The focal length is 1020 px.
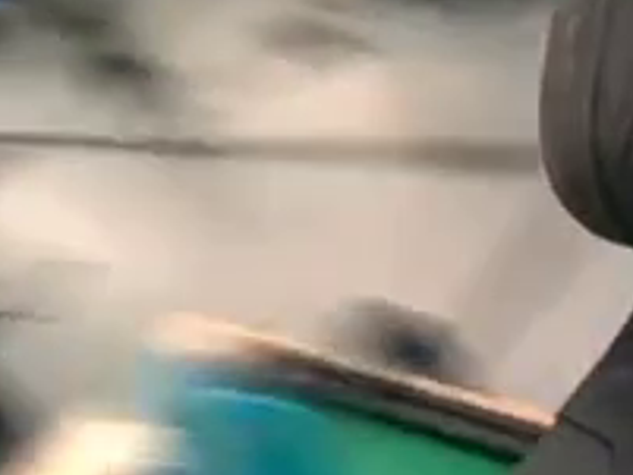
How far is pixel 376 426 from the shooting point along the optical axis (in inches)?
25.83

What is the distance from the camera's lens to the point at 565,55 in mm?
101

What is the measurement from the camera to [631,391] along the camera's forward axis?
0.253 ft

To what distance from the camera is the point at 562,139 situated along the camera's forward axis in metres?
0.102

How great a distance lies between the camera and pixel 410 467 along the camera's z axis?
611 mm

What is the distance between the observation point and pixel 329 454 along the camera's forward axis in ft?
1.846

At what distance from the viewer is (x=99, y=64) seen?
14.669 feet

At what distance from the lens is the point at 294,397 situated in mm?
600
